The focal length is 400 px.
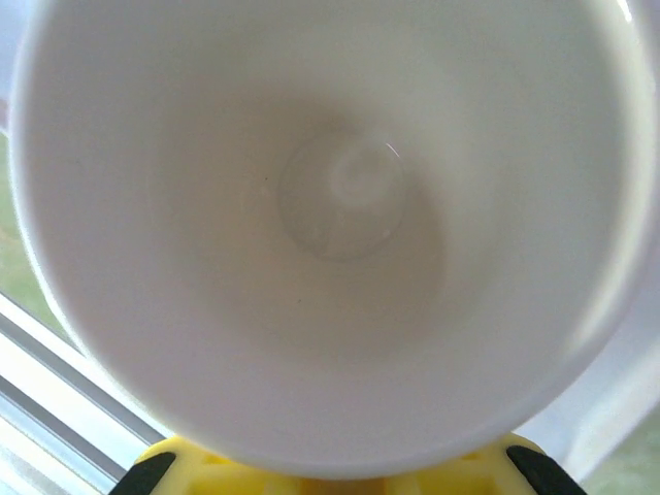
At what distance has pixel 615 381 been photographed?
0.556 ft

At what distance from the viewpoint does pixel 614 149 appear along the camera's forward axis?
0.054m

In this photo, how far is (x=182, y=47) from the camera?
0.218ft

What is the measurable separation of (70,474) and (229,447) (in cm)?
22.0

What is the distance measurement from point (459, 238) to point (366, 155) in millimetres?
49

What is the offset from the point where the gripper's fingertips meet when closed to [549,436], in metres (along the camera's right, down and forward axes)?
(0.093, 0.047, 0.082)

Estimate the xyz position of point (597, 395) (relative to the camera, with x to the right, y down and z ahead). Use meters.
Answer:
(0.114, 0.064, 0.171)

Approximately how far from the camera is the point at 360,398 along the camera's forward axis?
60mm

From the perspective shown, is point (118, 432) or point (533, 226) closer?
point (533, 226)

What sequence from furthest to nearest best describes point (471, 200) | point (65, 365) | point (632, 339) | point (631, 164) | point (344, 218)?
point (65, 365), point (632, 339), point (344, 218), point (471, 200), point (631, 164)

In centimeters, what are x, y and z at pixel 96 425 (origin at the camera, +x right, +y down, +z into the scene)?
(-12.1, 9.1, 20.3)

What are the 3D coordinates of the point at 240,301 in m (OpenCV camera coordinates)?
(-0.018, 0.011, 0.081)

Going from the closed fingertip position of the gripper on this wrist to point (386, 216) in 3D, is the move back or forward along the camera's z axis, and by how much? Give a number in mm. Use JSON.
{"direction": "forward", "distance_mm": 35}

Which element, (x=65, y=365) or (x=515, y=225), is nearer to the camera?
(x=515, y=225)

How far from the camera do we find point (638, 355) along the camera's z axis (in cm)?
16.7

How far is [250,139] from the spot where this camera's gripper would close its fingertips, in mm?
67

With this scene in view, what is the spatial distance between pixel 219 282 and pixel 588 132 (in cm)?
6.8

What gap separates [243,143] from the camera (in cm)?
9.7

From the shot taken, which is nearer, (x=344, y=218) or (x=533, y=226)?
(x=533, y=226)

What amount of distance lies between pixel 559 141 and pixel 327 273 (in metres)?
0.074

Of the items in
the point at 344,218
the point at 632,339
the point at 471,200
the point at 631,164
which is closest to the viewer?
the point at 631,164

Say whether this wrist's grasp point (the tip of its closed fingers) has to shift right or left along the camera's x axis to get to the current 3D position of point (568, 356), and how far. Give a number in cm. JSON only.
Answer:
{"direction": "right", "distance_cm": 2.8}

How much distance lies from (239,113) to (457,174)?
0.166 feet

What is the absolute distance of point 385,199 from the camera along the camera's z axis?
12.6 centimetres

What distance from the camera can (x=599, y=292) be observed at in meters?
0.052

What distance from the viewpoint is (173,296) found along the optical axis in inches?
2.65

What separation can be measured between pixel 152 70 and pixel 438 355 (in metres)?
0.065
